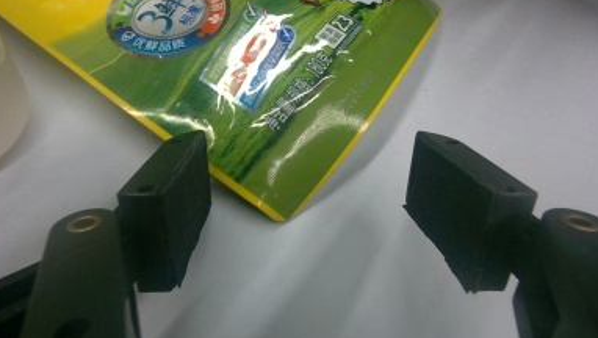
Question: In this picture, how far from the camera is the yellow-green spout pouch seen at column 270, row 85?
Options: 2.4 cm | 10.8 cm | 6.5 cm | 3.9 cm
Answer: 10.8 cm

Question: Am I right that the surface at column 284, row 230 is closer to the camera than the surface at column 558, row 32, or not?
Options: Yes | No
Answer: Yes

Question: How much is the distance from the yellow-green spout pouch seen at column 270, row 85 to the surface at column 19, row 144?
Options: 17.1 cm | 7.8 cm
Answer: 7.8 cm

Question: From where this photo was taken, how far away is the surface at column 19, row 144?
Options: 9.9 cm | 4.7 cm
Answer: 9.9 cm

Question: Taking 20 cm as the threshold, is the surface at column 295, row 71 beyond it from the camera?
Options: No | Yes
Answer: No

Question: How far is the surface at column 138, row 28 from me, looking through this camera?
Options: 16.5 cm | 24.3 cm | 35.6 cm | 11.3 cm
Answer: 11.3 cm

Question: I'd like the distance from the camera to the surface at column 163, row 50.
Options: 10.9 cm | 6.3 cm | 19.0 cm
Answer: 10.9 cm

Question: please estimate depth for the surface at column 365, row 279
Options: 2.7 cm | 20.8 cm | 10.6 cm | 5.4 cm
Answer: 10.6 cm

